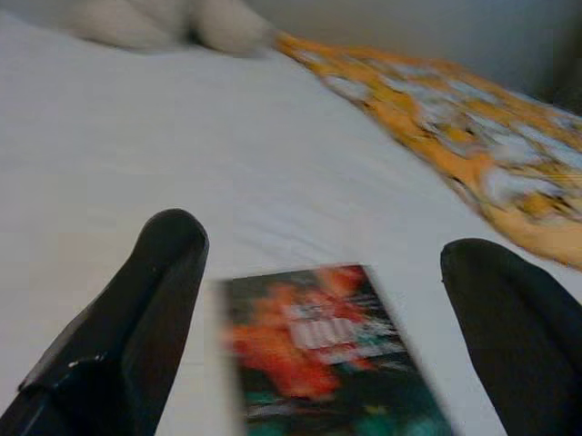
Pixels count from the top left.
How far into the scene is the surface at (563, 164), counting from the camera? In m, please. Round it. about 0.71 m
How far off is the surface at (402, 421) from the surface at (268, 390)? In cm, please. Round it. about 9 cm
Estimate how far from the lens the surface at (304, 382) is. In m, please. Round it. about 0.27 m
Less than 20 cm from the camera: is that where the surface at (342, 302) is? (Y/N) N
